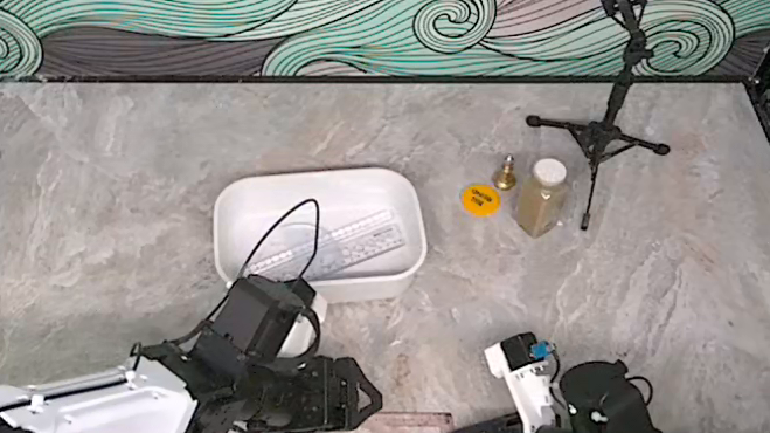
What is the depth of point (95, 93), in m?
1.24
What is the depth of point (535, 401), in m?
0.82
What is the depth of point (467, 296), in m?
1.02
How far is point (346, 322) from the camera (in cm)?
98.9
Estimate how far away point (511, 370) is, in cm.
83.0
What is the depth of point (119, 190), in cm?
111.7
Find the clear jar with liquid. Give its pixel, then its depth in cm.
(541, 201), 100.7 cm
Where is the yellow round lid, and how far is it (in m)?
(477, 199), 1.099 m
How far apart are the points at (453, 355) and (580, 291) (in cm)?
17.8
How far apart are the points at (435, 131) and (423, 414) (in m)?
0.41
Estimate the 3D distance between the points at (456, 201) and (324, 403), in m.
0.40
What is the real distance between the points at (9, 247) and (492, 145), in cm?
64.4
